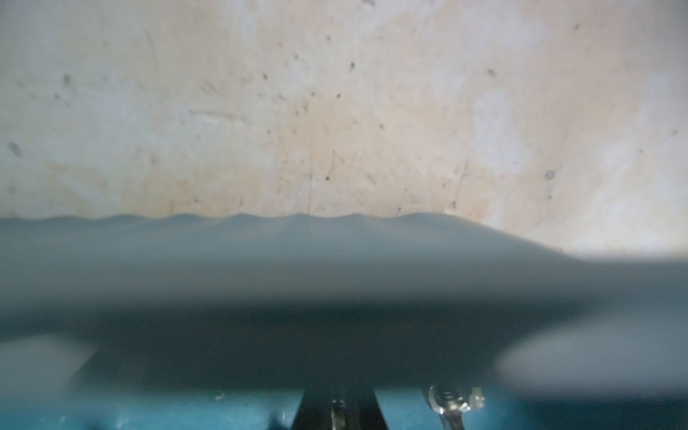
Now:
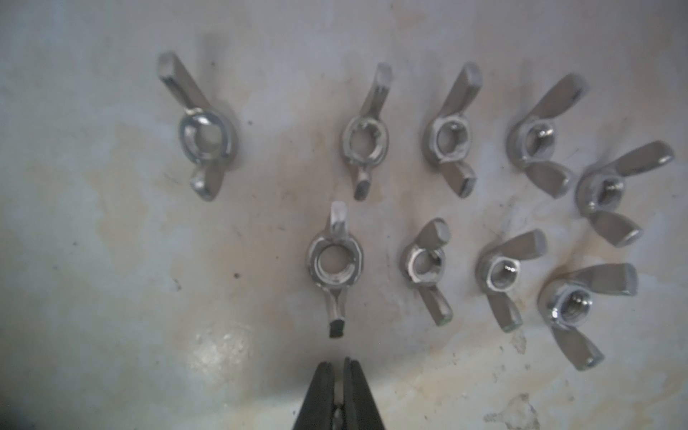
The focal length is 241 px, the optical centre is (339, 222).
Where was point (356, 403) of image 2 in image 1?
on the gripper
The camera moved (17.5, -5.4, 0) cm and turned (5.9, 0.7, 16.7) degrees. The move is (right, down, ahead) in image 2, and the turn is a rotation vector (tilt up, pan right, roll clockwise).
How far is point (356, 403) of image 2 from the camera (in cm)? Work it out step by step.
In image 1: it moves with the camera, so can't triangulate
Depth ≈ 6.9 cm
